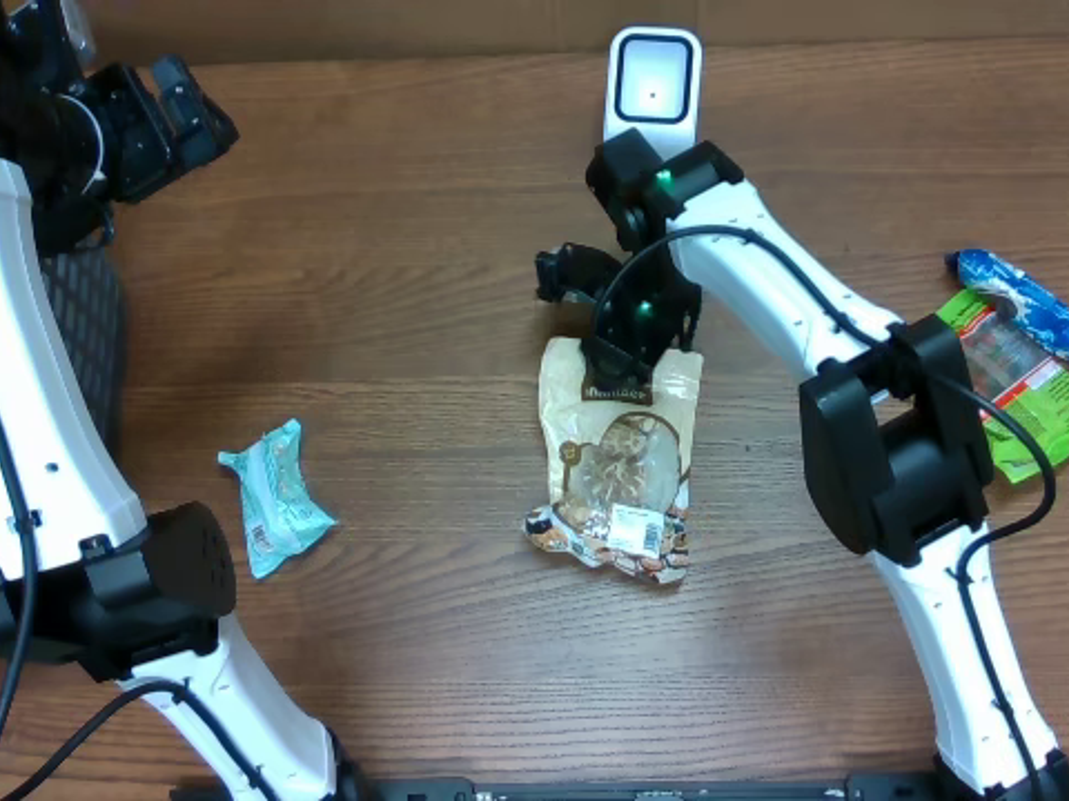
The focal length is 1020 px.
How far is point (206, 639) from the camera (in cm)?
53.0
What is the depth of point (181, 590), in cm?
47.2
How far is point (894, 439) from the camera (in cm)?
60.0
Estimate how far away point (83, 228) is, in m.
0.653
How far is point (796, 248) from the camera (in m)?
0.637
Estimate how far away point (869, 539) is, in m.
0.585
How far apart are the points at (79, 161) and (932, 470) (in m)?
0.505
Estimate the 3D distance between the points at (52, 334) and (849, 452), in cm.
40.7
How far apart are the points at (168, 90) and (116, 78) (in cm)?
2.9
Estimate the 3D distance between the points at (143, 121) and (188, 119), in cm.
2.7
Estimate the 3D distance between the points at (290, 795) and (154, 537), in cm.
27.4
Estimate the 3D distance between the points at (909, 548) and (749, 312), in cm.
17.7
